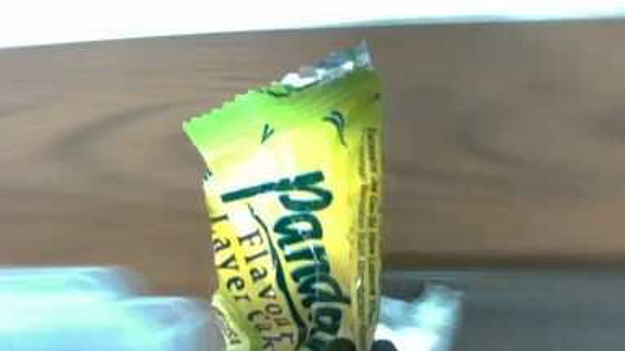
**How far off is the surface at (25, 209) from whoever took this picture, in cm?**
approx. 39.2 centimeters

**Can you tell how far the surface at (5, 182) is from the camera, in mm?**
approx. 404 millimeters

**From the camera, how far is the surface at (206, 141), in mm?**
approx. 106 millimeters

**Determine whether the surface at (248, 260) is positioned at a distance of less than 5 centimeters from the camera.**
no

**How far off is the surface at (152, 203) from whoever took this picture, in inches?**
approx. 15.0 inches

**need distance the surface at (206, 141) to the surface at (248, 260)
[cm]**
approx. 2.5 centimeters

